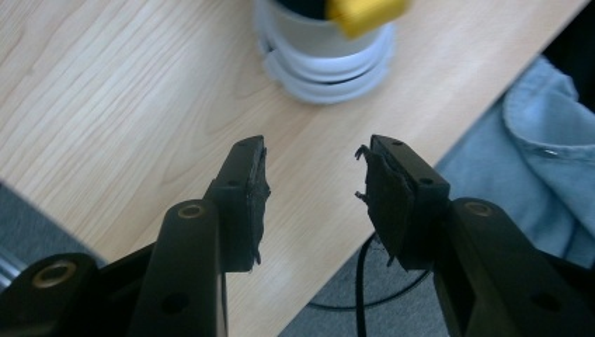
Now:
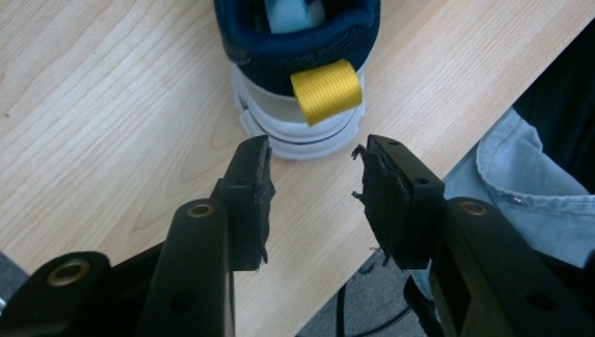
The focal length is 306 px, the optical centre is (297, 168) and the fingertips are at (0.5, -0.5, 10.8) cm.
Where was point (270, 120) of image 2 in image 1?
[297, 58]
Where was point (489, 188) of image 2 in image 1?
[518, 143]
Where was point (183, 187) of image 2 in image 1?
[208, 139]
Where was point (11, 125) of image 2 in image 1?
[37, 80]
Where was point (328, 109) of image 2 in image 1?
[371, 16]
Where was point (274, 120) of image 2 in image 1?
[302, 57]
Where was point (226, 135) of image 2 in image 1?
[250, 84]
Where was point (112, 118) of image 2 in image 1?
[135, 70]
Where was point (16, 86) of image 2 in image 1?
[37, 41]
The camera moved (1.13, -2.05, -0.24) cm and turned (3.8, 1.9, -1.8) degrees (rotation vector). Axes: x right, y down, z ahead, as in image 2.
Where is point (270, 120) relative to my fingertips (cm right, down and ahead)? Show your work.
In image 1: (297, 58)
Lens distortion: small
Without the rotation = (297, 58) rotated by (-3.8, -1.9, 1.8) degrees = (290, 80)
Disparity in y = 80 - 120 = -40 px
Pixels from centre = 80 - 168 = -88 px
Depth = (focal length * move down - pixels from centre * move ahead) / disparity = (306 * (-2.05) - (-88) * (-0.24)) / (-40) = (-627.3 - 21.12) / (-40) = -648.42 / (-40) = 16.2 cm
Right of the camera = (x - centre x) * depth / focal length = (270 - 297) * 16.2 / 306 = -1.4 cm
Down from the camera = (y - centre y) * depth / focal length = (120 - 168) * 16.2 / 306 = -2.5 cm
Offset = (right, down, depth) - fingertips = (-1.4, -2.5, 16.2) - (0.5, -0.5, 10.8) = (-1.9, -2.0, 5.4) cm
Between the fingers? no
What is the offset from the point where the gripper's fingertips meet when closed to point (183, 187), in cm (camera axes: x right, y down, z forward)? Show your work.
In image 1: (208, 139)
Lens distortion: small
Without the rotation = (208, 139) rotated by (-3.8, -1.9, 1.8) degrees = (198, 156)
Disparity in y = 156 - 187 = -31 px
Pixels from centre = 156 - 168 = -12 px
Depth = (focal length * move down - pixels from centre * move ahead) / disparity = (306 * (-2.05) - (-12) * (-0.24)) / (-31) = (-627.3 - 2.88) / (-31) = -630.18 / (-31) = 20.3 cm
Right of the camera = (x - centre x) * depth / focal length = (183 - 297) * 20.3 / 306 = -7.6 cm
Down from the camera = (y - centre y) * depth / focal length = (187 - 168) * 20.3 / 306 = 1.3 cm
Offset = (right, down, depth) - fingertips = (-7.6, 1.3, 20.3) - (0.5, -0.5, 10.8) = (-8.1, 1.8, 9.5) cm
Between the fingers? no
